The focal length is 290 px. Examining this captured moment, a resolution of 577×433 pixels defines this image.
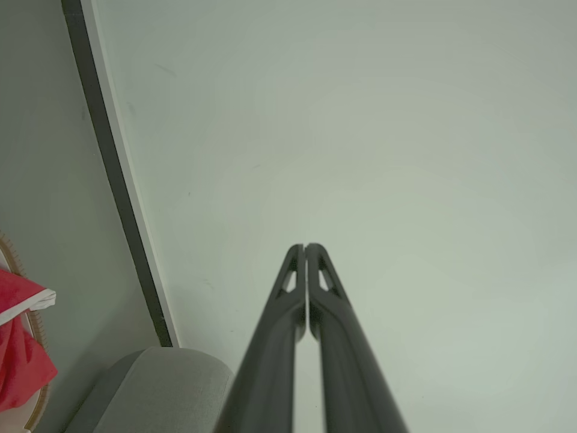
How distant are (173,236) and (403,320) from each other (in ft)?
2.39

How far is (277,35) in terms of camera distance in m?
0.59

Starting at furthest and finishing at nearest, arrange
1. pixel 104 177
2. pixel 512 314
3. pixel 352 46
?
1. pixel 512 314
2. pixel 104 177
3. pixel 352 46

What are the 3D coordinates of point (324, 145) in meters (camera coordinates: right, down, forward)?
(0.085, -0.162, 0.679)

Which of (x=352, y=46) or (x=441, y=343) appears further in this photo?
(x=441, y=343)

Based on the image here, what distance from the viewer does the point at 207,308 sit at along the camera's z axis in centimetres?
91.7

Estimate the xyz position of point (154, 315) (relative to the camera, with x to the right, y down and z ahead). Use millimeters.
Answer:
(-425, 316, 932)

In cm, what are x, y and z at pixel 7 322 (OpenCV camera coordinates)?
(-33.1, 12.4, 33.7)

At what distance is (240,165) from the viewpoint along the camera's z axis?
711mm

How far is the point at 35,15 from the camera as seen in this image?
1.745 ft

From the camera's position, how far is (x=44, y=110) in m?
0.56

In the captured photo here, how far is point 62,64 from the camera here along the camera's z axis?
1.964 ft

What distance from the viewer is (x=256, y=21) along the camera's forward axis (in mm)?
584

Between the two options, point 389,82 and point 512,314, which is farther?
point 512,314

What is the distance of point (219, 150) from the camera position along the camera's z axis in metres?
0.70

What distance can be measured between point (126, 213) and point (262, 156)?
0.40 metres

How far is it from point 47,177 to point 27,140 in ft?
0.24

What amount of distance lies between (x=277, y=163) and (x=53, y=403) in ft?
2.24

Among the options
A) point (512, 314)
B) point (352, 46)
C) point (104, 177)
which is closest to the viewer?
point (352, 46)

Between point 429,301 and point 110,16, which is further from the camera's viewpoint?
point 429,301

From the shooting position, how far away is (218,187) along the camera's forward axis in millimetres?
741

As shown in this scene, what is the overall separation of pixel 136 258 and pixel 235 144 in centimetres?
44.9

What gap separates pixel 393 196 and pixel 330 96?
281 millimetres
